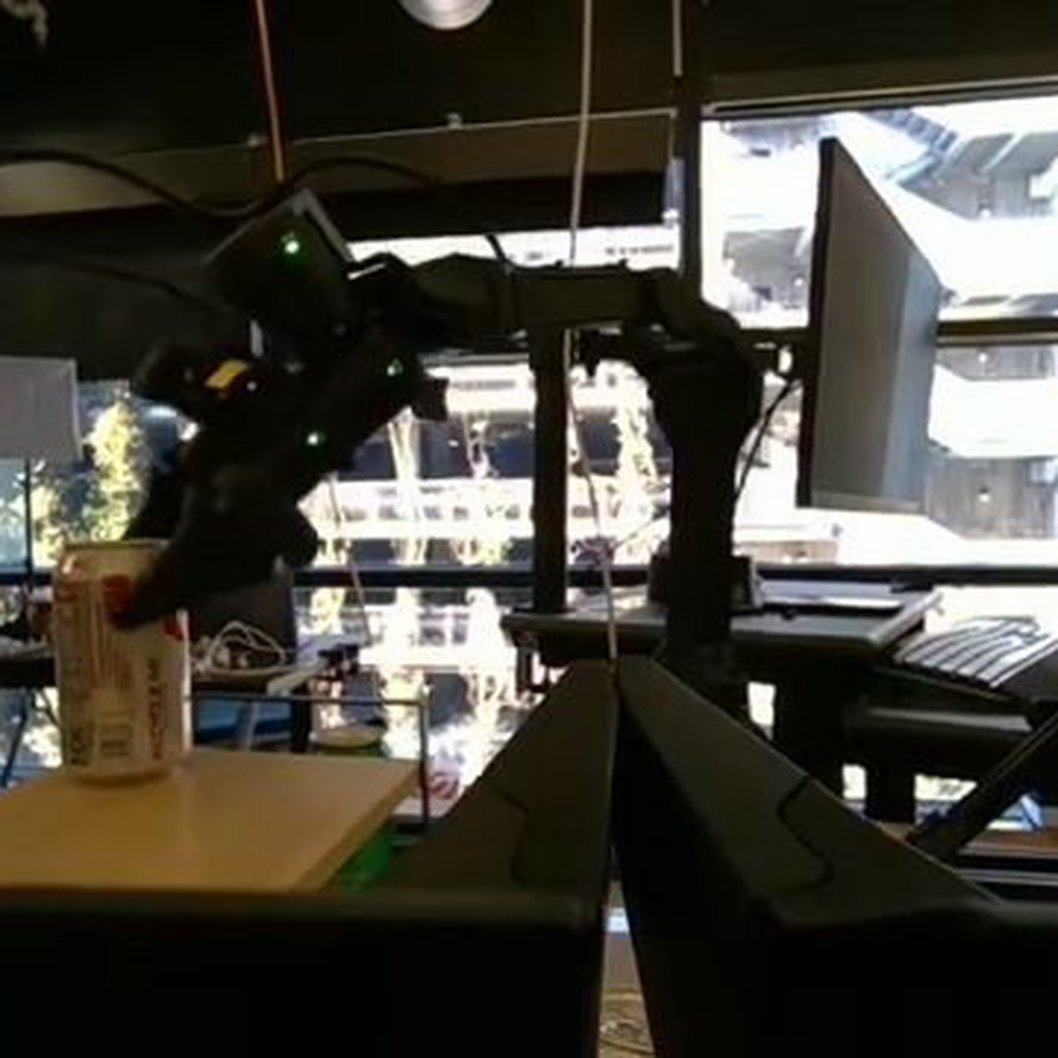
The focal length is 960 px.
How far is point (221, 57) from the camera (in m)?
3.296
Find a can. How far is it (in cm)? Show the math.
Location: (124, 733)
Edges: (115, 545), (128, 777)
Size in pixels = √((128 − 115)² + (777 − 545)²) = 232 px
Physical size ≈ 11.9 cm
Distance = focal length × physical size / size in pixels = 960 × 11.9 / 232 = 49.2 cm
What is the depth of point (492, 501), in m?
3.242
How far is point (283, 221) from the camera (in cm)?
48.7
